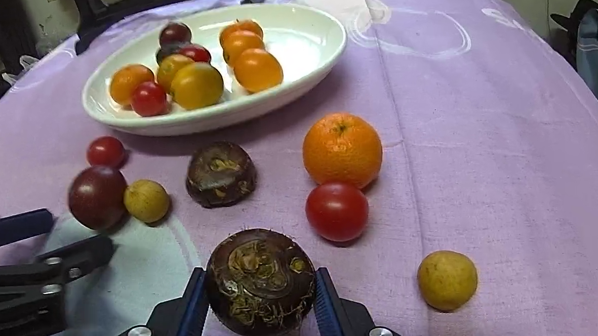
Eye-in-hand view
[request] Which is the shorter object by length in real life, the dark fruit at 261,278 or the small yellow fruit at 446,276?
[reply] The small yellow fruit.
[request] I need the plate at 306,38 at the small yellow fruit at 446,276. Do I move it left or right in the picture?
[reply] Right.
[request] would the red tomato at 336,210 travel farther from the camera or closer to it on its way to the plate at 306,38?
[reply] Farther.
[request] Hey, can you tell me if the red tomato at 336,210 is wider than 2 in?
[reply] No.
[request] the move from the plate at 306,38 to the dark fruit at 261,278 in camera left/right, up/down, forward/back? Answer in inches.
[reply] Left: 1.8 in, down: 7.6 in and back: 7.5 in.
